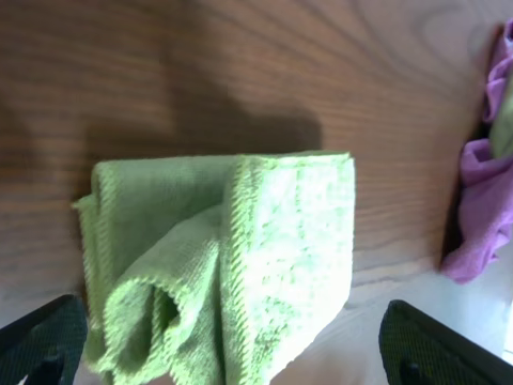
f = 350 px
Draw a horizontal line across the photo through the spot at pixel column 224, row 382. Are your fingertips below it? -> no
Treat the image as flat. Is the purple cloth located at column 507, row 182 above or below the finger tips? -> above
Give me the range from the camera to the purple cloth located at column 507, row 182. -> 14.9 in
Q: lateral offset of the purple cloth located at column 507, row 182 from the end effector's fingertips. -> 12.1 in to the right
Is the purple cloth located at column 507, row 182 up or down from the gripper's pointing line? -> down
